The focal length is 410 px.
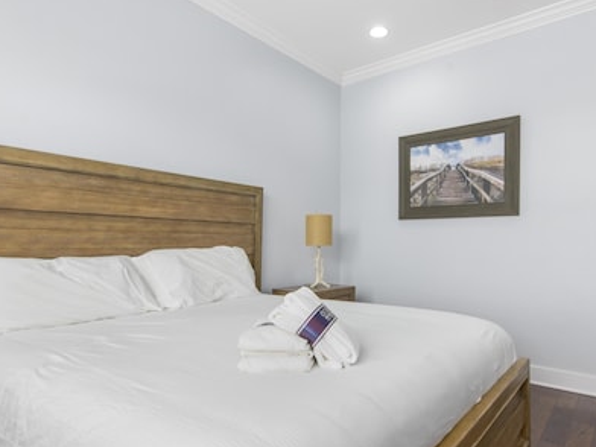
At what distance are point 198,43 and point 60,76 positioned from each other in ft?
3.34

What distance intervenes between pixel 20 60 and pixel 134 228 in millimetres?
1007

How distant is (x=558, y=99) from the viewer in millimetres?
3004

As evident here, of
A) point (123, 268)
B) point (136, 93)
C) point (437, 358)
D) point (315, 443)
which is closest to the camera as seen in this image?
point (315, 443)

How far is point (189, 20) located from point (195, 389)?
107 inches

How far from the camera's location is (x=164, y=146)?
9.19ft

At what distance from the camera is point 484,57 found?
11.1 feet

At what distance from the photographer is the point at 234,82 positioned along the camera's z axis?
3.27 metres

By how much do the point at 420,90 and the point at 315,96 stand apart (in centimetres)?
98

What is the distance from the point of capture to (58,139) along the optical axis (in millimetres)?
2329

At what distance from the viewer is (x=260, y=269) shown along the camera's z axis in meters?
3.35

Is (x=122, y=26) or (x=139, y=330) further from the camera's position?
(x=122, y=26)

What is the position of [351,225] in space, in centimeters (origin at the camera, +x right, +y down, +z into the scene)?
(57, 3, 419)

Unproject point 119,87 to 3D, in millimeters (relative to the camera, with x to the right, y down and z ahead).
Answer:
(-1057, -806, 2584)

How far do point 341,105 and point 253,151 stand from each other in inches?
55.2

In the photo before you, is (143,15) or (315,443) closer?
(315,443)

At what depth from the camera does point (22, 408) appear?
1.10m

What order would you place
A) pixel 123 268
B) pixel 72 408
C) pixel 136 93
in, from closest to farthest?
1. pixel 72 408
2. pixel 123 268
3. pixel 136 93

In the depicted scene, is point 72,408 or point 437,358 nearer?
point 72,408

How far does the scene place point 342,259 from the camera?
423 centimetres

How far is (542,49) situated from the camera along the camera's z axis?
3.10 meters

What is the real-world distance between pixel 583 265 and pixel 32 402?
10.6ft

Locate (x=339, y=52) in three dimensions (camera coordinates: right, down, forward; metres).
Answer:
(0.40, -1.55, 3.84)
